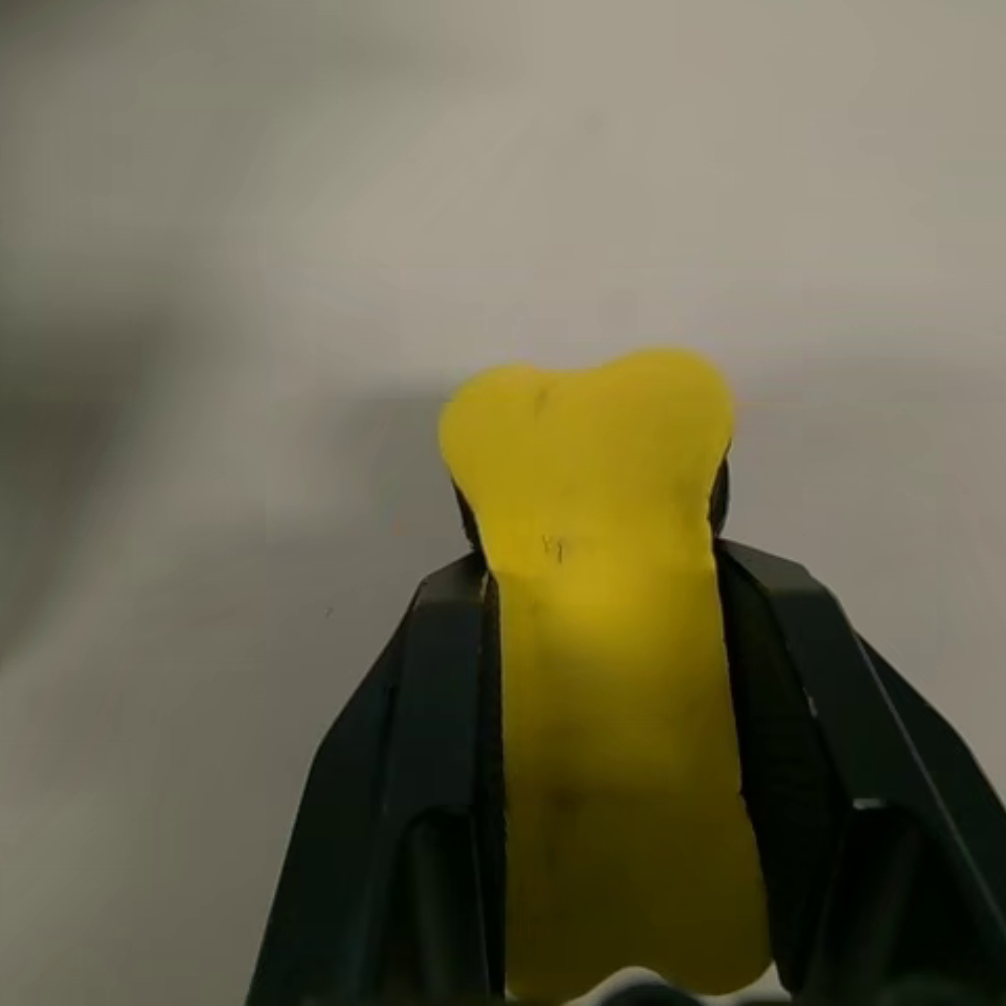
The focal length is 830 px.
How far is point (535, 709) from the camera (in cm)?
8.3
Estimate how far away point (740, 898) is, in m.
0.076
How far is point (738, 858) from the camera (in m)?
0.077
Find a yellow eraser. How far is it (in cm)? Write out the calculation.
Position in the image: (606, 629)
Edge pixels: (583, 370), (622, 966)
Size in pixels = √((622 − 583)² + (966 − 370)²) = 597 px
Real size ≈ 6.2 cm
Depth = focal length × real size ÷ size in pixels = 830 × 6.2 ÷ 597 = 8.6 cm
